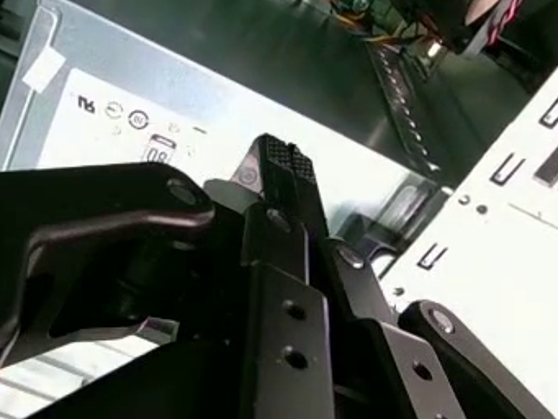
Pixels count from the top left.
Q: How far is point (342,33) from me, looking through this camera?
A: About 318 millimetres
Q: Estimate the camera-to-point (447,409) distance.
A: About 89 millimetres
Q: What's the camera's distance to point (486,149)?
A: About 198 millimetres
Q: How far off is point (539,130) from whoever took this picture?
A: About 193 millimetres
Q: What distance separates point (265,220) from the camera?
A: About 124 millimetres
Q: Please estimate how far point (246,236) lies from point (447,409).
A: About 46 millimetres
